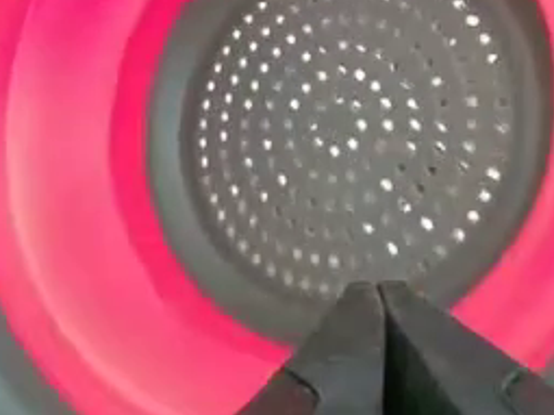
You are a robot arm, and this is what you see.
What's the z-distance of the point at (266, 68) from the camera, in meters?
0.20

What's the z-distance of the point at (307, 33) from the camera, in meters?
0.20

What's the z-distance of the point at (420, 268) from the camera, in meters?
0.18

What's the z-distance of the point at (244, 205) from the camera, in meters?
0.21

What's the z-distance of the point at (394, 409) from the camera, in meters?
0.09

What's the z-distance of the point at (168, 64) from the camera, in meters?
0.21

